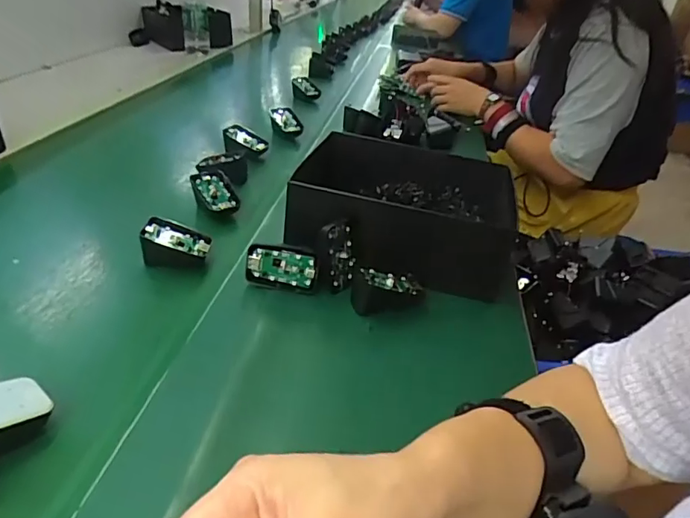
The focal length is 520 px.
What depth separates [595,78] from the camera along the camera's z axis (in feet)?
2.70

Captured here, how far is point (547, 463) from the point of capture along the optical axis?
0.891 feet

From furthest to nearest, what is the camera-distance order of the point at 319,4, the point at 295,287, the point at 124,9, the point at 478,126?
1. the point at 319,4
2. the point at 124,9
3. the point at 478,126
4. the point at 295,287

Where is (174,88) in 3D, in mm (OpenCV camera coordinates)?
(-411, -411, 1232)

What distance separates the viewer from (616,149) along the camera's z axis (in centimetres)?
89.3

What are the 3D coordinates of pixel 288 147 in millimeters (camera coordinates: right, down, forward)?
(-94, -184, 850)

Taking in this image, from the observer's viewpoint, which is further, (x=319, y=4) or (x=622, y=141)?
(x=319, y=4)

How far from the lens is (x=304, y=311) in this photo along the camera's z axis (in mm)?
486

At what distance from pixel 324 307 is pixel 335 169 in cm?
21.4

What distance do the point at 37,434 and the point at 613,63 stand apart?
873 millimetres

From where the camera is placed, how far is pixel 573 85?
2.801 ft

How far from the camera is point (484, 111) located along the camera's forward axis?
0.96 meters

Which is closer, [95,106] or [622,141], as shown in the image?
[622,141]

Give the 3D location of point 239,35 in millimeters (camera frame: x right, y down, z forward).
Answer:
(-328, -695, 1590)

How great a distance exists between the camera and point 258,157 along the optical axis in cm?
79.0

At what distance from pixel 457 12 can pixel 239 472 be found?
5.648 ft

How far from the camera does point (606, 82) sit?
811mm

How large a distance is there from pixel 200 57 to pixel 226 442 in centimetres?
110.8

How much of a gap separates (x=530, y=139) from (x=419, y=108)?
0.667 ft

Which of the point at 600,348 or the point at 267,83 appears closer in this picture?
the point at 600,348

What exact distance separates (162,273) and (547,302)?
1.922ft

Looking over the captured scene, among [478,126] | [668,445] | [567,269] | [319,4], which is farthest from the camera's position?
[319,4]

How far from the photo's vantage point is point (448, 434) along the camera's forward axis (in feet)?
0.83
